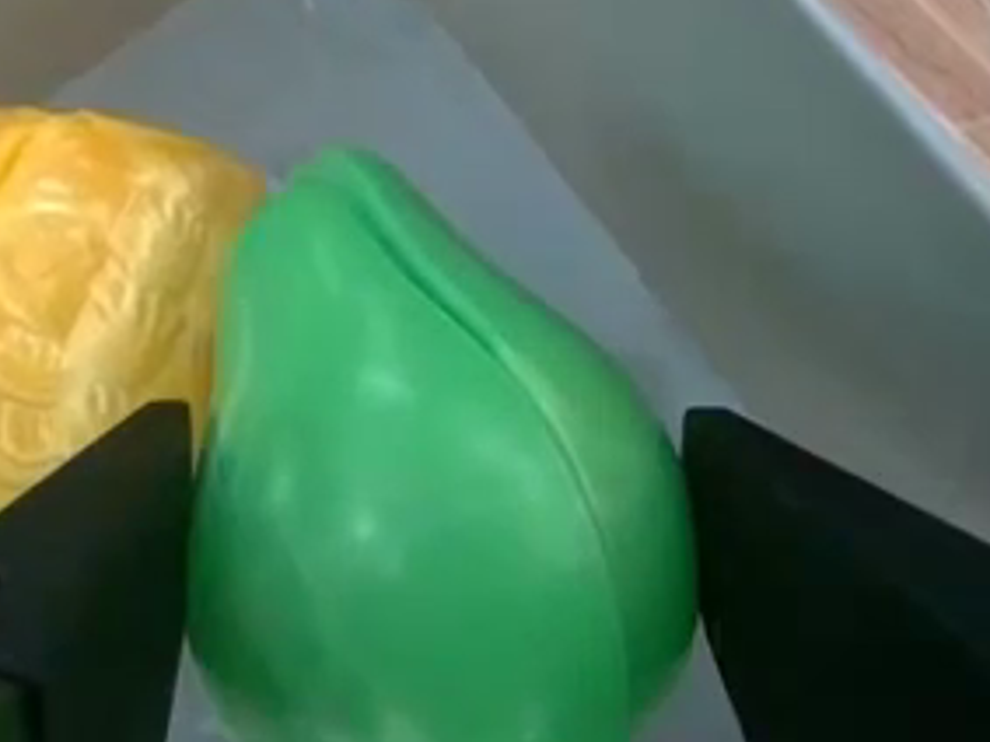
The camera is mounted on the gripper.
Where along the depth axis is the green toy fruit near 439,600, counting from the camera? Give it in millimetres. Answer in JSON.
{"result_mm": 89}
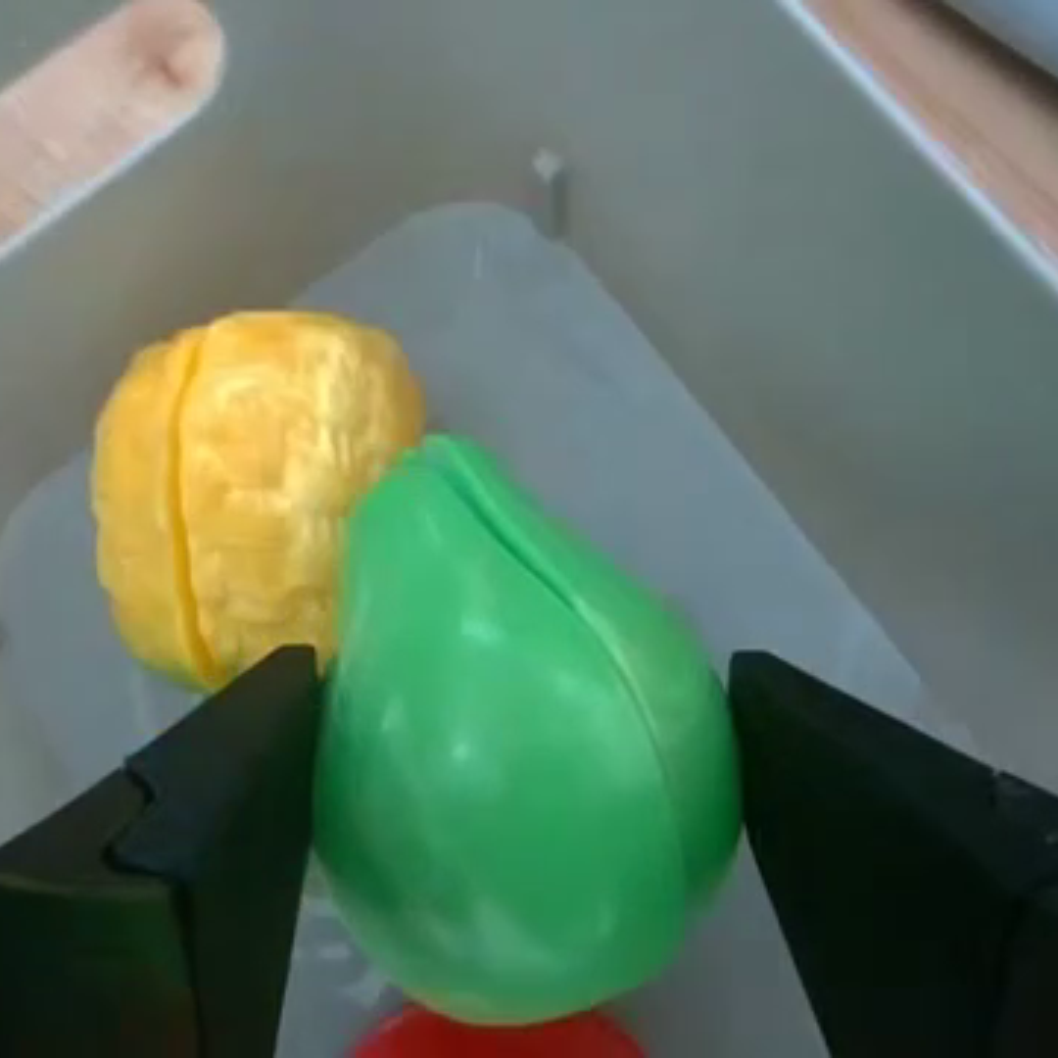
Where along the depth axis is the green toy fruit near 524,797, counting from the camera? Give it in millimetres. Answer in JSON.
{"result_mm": 89}
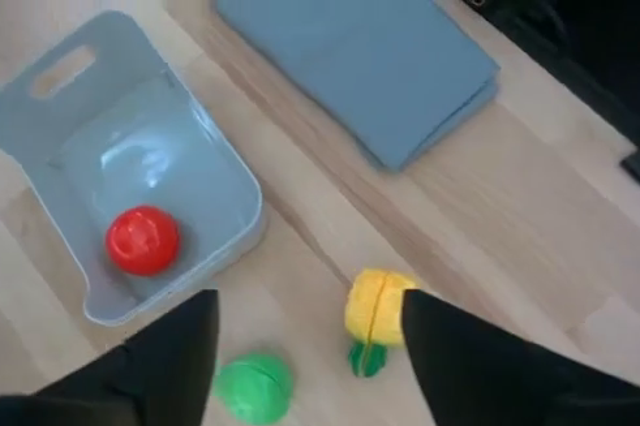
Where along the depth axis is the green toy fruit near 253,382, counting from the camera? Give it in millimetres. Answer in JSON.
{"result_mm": 277}
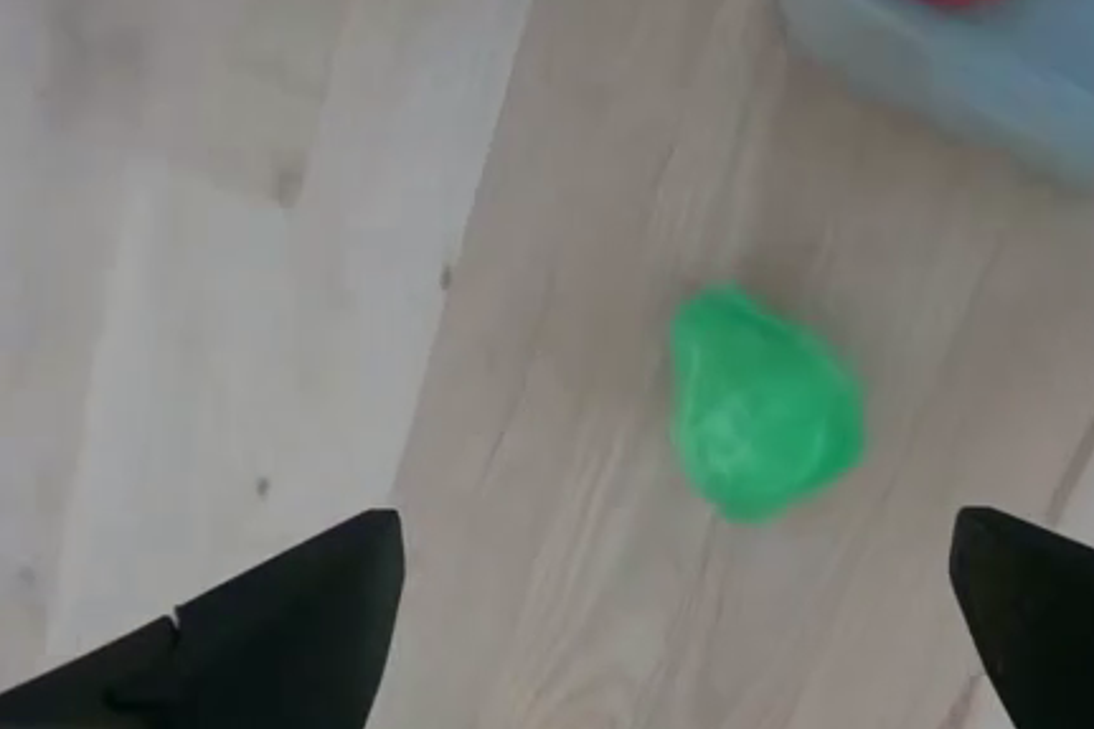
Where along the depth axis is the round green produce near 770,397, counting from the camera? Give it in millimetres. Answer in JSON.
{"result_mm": 193}
